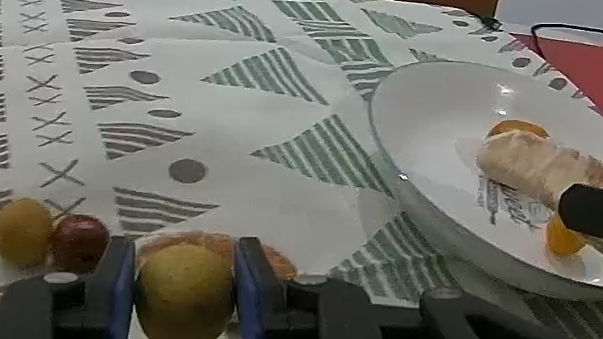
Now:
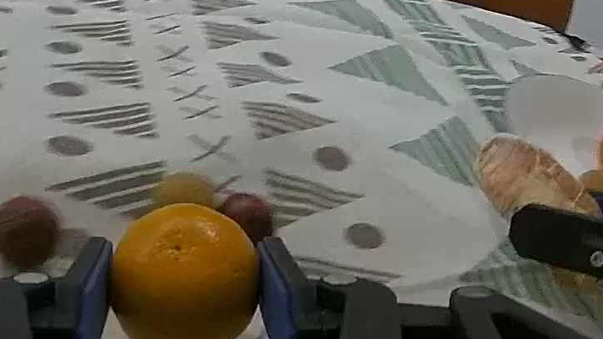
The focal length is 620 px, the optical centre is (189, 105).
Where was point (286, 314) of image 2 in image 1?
on the gripper
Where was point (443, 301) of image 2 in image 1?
hidden
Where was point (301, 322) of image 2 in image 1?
on the gripper
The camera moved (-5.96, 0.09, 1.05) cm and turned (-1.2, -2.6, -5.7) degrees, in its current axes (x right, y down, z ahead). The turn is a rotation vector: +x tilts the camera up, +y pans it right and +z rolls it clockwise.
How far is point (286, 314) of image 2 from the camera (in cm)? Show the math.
In image 1: it moves with the camera, so can't triangulate
Depth ≈ 10.6 cm
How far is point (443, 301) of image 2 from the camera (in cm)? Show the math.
In image 1: hidden, so can't triangulate
Depth ≈ 23.2 cm
